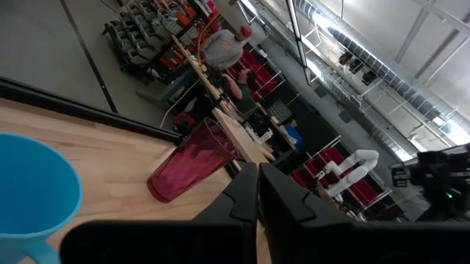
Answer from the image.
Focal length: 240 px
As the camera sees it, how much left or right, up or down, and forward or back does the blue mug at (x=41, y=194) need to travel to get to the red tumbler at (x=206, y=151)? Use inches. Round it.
5 right; 1 up; 8 forward
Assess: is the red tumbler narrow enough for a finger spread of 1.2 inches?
No
